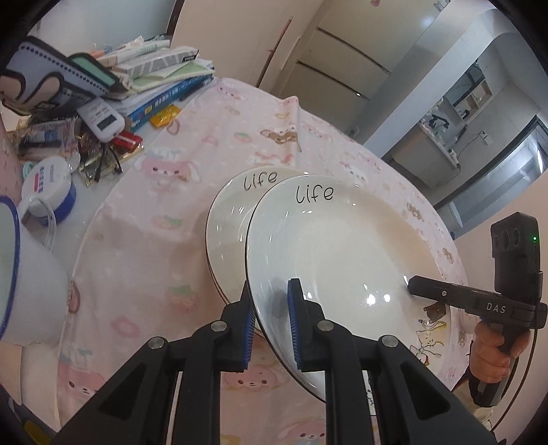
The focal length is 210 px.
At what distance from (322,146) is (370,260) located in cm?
30.3

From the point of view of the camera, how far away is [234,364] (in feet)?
0.204

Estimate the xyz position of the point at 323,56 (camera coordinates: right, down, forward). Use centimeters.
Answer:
(27.2, -95.1, 83.0)

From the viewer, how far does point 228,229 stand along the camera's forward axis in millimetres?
186

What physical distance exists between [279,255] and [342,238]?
0.072 metres

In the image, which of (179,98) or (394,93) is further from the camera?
(394,93)

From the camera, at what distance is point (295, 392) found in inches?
6.44

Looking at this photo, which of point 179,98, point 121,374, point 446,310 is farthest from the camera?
point 179,98

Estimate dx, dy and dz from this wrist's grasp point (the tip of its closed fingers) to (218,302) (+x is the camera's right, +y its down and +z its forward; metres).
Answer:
(-0.051, 0.031, 0.050)

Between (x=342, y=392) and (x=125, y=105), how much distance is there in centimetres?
34.5

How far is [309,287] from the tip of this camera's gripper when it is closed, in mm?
27

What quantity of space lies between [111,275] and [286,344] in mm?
163

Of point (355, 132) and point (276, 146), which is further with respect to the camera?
point (355, 132)

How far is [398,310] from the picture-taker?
0.163 meters

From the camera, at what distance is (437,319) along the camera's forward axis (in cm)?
14.8

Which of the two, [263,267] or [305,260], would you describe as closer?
[263,267]

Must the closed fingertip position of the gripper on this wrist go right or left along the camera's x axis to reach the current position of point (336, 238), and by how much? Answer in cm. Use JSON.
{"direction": "right", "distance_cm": 5.4}

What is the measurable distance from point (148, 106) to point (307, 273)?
0.305 meters

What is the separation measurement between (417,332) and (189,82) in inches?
19.86

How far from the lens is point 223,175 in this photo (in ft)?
0.846

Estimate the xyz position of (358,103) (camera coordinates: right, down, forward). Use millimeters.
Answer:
(533, -802, 1069)

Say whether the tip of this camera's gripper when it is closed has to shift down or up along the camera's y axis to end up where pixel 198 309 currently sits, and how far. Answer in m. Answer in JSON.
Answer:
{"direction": "down", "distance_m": 0.035}

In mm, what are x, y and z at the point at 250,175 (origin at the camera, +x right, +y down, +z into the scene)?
(-25, -60, 218)

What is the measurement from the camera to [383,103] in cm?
123.5

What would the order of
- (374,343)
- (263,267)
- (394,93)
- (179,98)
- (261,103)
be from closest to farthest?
1. (374,343)
2. (263,267)
3. (179,98)
4. (261,103)
5. (394,93)

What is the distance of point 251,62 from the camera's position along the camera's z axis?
1115 millimetres

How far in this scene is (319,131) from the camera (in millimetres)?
437
